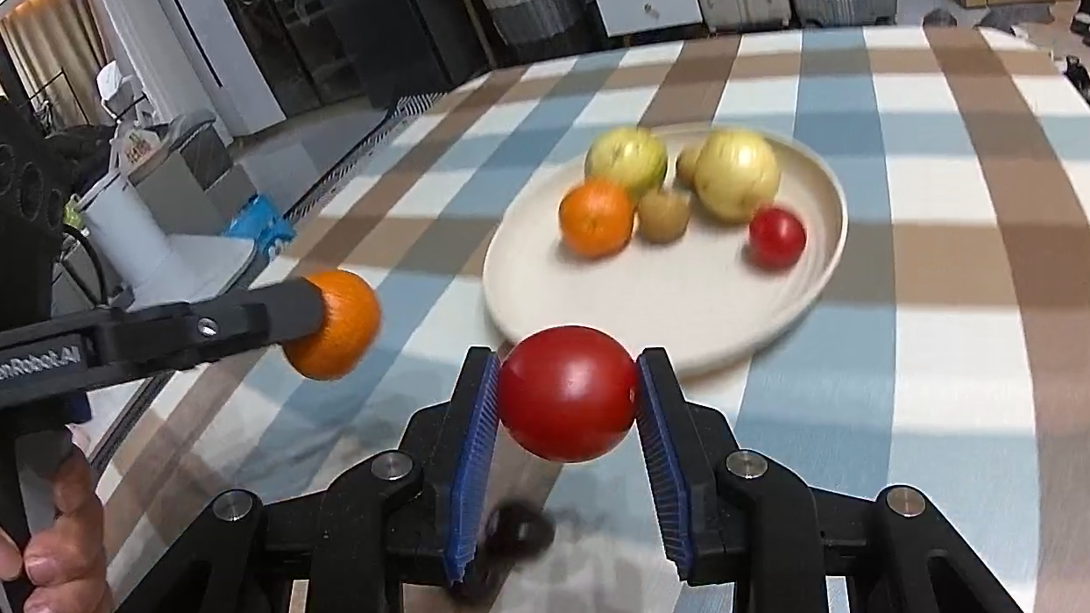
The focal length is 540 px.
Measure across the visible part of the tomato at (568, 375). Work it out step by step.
Physical size ~ 3.2 cm
Edge pixels: (568, 325), (568, 461)
Apparent size = 461 - 325 = 136 px
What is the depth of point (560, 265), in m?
0.328
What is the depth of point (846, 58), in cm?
43.8
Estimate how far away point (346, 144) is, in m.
2.621
